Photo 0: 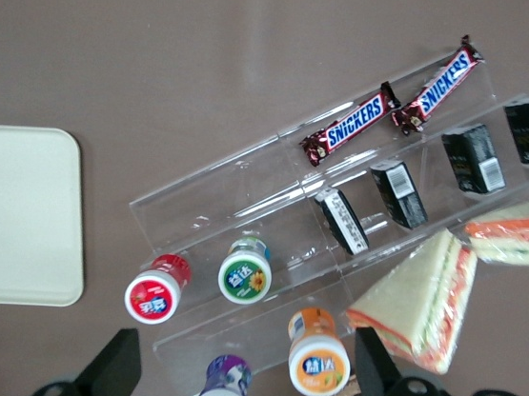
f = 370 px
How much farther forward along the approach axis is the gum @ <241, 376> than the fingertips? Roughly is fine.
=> 9 inches
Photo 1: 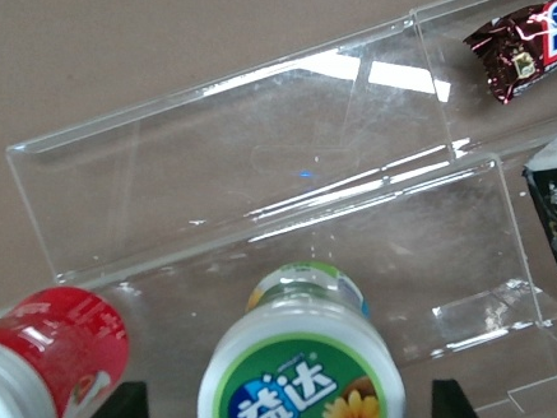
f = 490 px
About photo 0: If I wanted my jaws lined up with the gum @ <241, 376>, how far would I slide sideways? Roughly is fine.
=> 1 inch to the left
